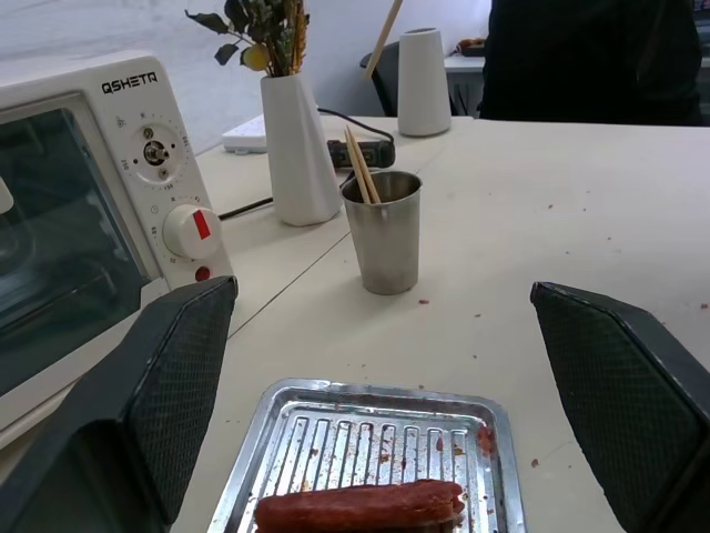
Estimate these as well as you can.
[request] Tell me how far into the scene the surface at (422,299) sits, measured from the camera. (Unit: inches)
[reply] 13.9 inches.
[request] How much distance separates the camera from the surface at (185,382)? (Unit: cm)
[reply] 7.2 centimetres.
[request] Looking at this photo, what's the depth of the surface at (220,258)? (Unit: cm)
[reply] 35.2 centimetres.
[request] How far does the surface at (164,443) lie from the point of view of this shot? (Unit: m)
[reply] 0.065 metres.
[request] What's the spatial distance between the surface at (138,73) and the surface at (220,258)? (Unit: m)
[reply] 0.142 metres.
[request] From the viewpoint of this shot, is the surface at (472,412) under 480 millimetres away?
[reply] Yes.
